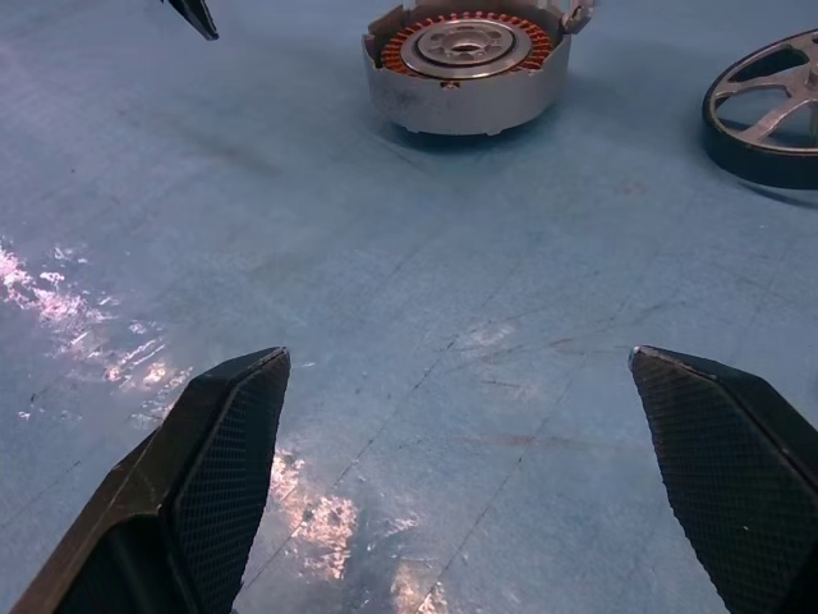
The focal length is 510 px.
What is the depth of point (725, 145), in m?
0.20
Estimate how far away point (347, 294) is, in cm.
19.3
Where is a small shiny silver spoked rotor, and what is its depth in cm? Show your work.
Pixel: (458, 47)
Edge pixels: (401, 48), (531, 48)
Apparent size = 531 - 401 = 130 px
Real size ~ 6.2 cm
Depth = focal length * real size / apparent size = 510 * 6.2 / 130 = 24.3 cm
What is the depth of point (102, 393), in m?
0.18
